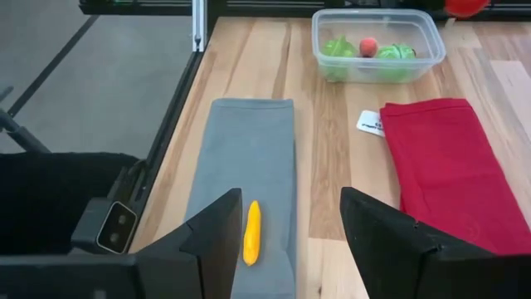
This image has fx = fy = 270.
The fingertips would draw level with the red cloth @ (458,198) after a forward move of 6.0in.
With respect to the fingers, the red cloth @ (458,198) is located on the right.
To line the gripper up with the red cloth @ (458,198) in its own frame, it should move 7.6in to the right and 3.6in down.
